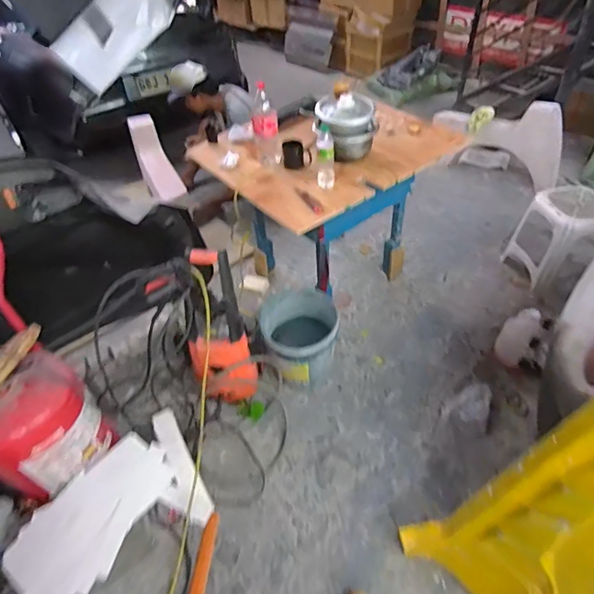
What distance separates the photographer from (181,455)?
4.886 ft

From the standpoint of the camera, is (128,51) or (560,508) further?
(128,51)

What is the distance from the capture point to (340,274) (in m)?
2.21

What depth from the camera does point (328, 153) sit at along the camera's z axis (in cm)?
139.6

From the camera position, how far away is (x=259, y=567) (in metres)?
1.38

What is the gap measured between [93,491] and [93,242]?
822mm

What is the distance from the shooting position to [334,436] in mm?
1605

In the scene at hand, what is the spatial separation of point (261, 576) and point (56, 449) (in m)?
0.72

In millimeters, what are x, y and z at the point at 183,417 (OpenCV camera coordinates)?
(-446, 474, 1742)

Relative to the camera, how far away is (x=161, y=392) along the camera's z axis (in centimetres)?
177.7

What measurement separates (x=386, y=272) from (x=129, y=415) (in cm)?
130.0

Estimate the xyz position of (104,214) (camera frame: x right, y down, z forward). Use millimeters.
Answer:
(-673, -297, 1497)

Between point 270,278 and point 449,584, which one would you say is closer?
point 449,584

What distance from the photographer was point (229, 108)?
2409 mm

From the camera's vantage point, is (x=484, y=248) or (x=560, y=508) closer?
(x=560, y=508)

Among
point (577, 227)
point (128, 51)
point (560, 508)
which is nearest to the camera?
point (560, 508)

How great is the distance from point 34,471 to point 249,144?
4.369ft

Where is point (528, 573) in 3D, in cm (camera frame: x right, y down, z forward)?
(54.3, 64.0, 99.1)

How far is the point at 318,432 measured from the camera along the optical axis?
1622mm

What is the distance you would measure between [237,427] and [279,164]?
40.81 inches

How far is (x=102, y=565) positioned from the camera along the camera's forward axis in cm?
119.8

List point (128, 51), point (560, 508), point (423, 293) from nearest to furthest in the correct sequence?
point (560, 508)
point (128, 51)
point (423, 293)

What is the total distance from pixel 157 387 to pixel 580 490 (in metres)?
1.48
